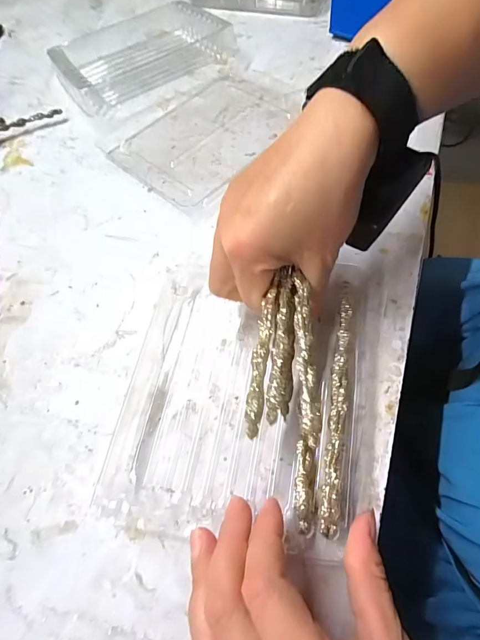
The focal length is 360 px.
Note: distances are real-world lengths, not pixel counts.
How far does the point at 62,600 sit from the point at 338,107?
0.953ft

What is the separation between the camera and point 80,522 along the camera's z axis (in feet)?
0.708

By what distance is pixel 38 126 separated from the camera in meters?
0.424

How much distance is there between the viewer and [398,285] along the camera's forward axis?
26.2cm

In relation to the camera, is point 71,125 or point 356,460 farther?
point 71,125

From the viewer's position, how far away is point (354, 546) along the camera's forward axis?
15.9cm

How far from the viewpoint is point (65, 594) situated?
0.198 m

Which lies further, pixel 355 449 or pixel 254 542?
pixel 355 449

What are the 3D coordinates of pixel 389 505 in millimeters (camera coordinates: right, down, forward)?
(130, 162, 290)

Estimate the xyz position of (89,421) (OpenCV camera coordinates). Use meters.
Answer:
(-0.098, 0.068, 0.247)

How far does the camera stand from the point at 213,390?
0.799 feet

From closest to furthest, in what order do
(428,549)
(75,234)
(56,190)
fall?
(428,549) < (75,234) < (56,190)

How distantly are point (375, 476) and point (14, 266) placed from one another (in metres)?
0.327

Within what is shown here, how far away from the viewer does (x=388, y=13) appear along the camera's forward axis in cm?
18.2

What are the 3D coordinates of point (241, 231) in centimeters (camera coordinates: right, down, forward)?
(0.2, -4.4, 18.7)

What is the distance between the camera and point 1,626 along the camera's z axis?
195 mm

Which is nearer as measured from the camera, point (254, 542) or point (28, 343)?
point (254, 542)

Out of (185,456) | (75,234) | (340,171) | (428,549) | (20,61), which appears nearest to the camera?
(340,171)

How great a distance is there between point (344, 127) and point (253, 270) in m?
0.080

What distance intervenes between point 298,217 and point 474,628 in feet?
1.015

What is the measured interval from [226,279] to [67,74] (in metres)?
0.359

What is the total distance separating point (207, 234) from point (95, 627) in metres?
0.271

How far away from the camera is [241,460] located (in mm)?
217
